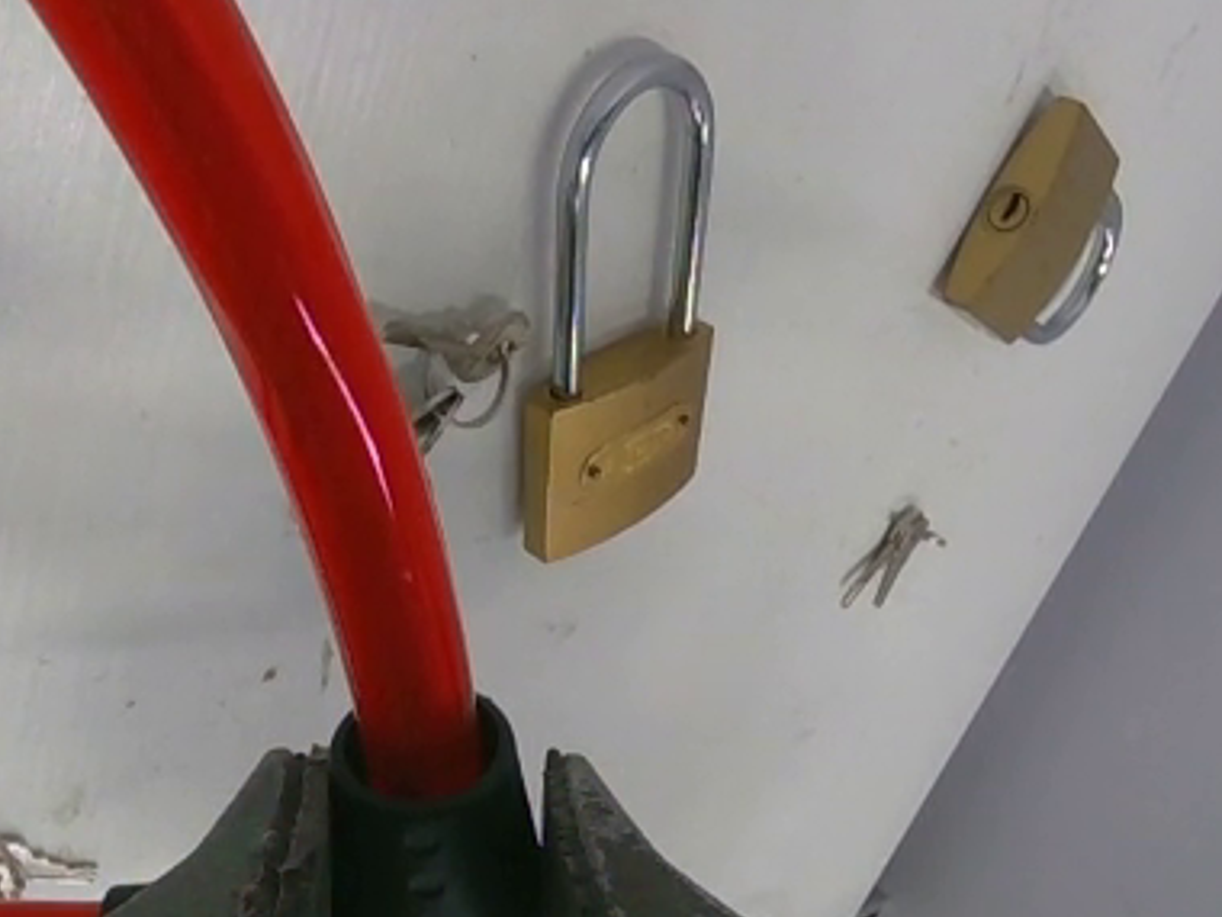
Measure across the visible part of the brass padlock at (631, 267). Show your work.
True size ≈ 11.5 cm
Edges: (599, 541), (657, 46)
Size in pixels = √((657 − 599)² + (541 − 46)²) = 498 px
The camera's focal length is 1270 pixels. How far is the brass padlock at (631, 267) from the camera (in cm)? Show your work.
Depth = focal length × true size / size in pixels = 1270 × 11.5 / 498 = 29.3 cm
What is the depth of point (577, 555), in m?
0.345
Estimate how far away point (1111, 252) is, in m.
0.450
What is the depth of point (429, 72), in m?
0.229
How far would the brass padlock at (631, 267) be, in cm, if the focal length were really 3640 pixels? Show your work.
Depth = focal length × true size / size in pixels = 3640 × 11.5 / 498 = 84.1 cm
